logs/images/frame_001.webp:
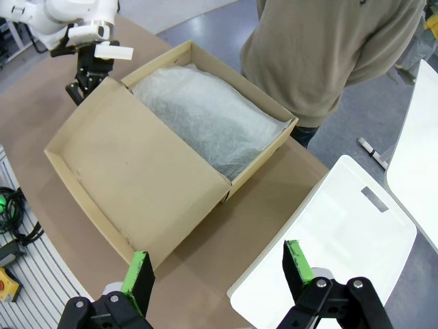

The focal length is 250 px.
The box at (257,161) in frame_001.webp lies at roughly 17.7 inches from the camera.
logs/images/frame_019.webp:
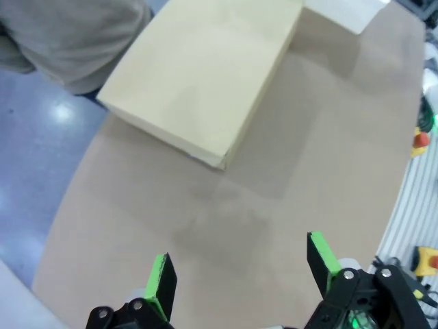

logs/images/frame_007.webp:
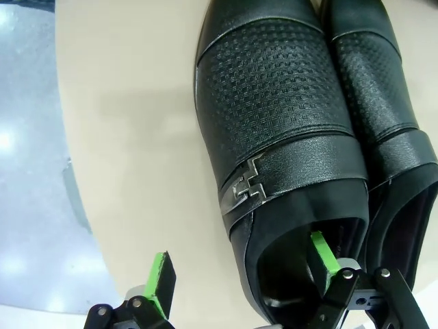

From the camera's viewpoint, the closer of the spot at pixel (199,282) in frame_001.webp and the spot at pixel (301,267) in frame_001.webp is the spot at pixel (301,267) in frame_001.webp.
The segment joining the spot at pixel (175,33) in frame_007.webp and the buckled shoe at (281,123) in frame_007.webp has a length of 4.4 inches.
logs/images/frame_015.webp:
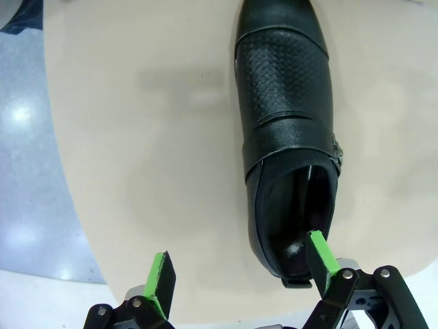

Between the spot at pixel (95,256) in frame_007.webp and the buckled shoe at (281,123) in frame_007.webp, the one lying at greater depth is the spot at pixel (95,256) in frame_007.webp.
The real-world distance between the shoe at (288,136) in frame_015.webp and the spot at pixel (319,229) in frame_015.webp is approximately 3.6 inches.
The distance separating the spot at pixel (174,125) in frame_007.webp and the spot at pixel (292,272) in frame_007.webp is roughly 5.4 inches.
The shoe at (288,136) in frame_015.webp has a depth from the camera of 6.4 inches.
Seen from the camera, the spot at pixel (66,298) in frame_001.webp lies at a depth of 19.9 inches.
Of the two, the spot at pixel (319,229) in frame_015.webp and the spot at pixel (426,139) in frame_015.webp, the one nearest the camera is the spot at pixel (319,229) in frame_015.webp.
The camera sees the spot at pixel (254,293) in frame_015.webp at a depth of 13.3 inches.
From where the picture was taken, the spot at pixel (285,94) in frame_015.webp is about 6.7 inches away.
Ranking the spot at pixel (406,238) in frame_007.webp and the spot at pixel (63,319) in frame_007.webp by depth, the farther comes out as the spot at pixel (63,319) in frame_007.webp.
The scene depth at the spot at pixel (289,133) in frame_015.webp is 6.4 inches.
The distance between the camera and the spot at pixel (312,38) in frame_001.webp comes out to 20.1 inches.
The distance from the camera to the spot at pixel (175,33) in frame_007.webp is 6.6 inches.
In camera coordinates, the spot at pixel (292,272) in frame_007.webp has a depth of 5.8 inches.
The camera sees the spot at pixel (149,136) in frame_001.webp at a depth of 17.8 inches.
